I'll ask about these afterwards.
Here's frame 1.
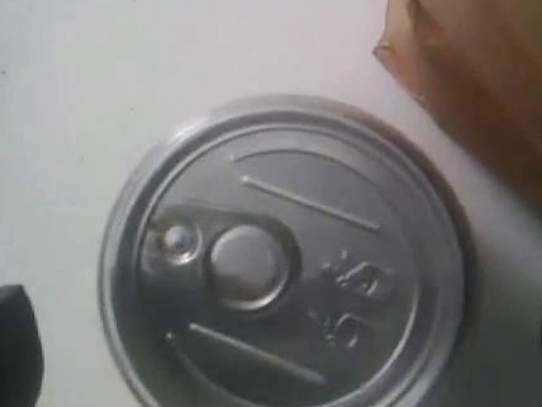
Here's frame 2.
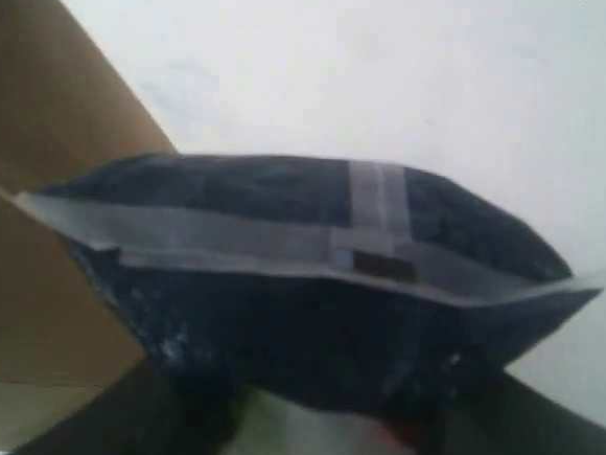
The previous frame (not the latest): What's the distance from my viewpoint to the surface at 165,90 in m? 0.244 meters.
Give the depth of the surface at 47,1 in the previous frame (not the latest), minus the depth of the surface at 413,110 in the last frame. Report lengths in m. -0.215 meters.
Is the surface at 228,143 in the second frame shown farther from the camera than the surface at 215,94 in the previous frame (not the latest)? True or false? True.
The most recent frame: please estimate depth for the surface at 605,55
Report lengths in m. 0.465 meters.
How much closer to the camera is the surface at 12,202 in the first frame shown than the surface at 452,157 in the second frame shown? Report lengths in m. 0.188 meters.
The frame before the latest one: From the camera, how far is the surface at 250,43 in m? 0.240 meters.
